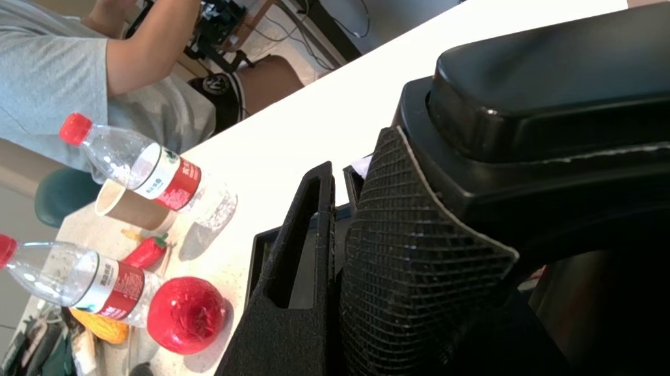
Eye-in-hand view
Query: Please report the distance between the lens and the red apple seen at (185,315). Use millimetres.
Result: 419 mm
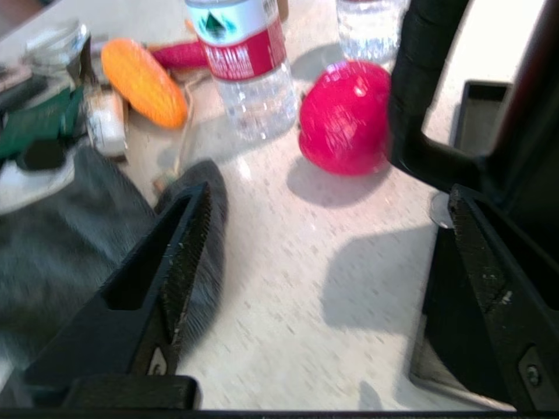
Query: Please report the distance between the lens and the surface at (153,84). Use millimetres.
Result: 355 mm
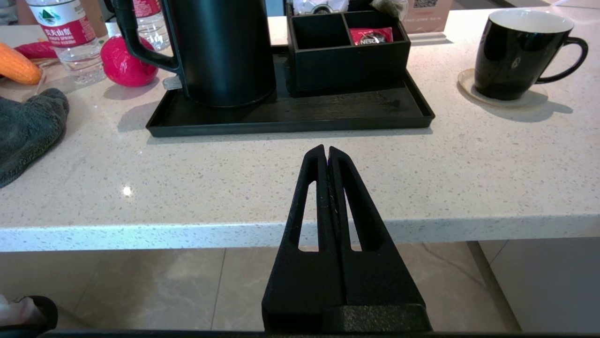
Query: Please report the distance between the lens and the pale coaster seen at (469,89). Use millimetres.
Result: 433 mm
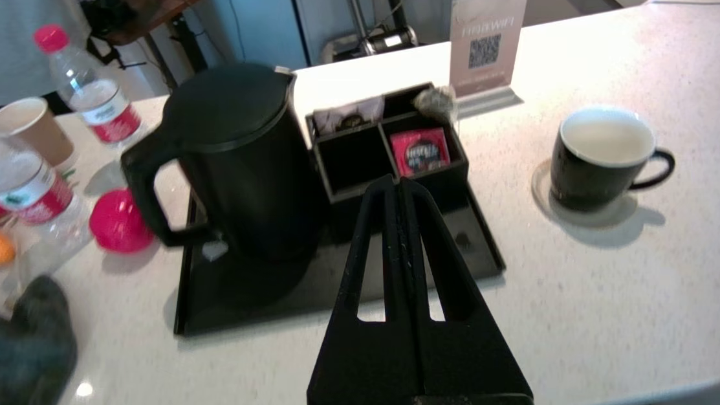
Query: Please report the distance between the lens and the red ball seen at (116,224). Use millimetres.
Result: 480 mm
